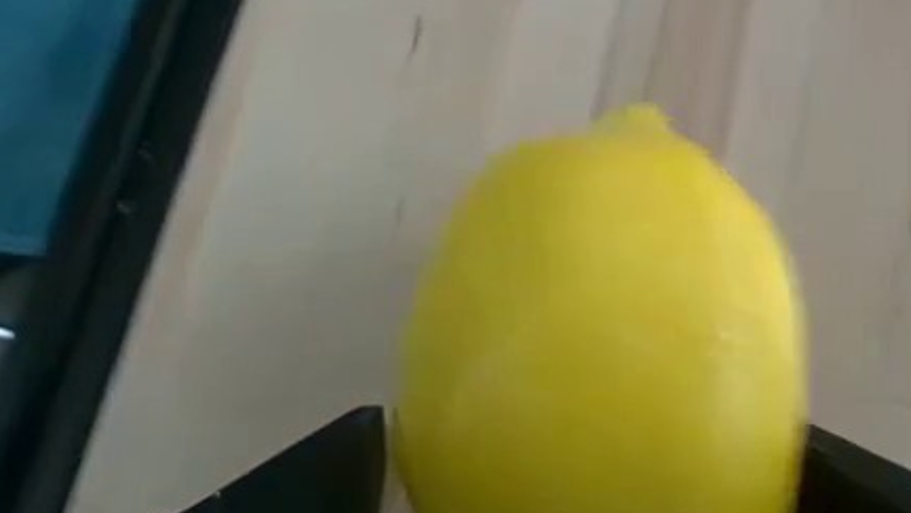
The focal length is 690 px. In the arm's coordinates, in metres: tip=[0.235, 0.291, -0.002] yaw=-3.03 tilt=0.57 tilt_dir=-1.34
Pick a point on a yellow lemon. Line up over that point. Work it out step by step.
Yellow lemon: pixel (602, 376)
Spot straight below the gripper: (584, 450)
Offset right in the image ≈ 0.002 m
Offset up in the image ≈ 0.006 m
Image right, in the arm's axes = (cos(yaw), sin(yaw)) = (cos(-3.03), sin(-3.03)) = (-0.994, -0.111)
Image up, in the arm's axes = (-sin(yaw), cos(yaw)) = (0.111, -0.994)
Move = offset right × image right + offset up × image up = 0.002 × (-0.994, -0.111) + 0.006 × (0.111, -0.994) = (-0.001, -0.006) m
New position = tip + move = (0.235, 0.291) + (-0.001, -0.006) = (0.234, 0.285) m
Length of the move = √((-0.001)² + (-0.006)²) = 0.006 m
Lined up already (within 0.02 m)? 0.006 < 0.02, so yes
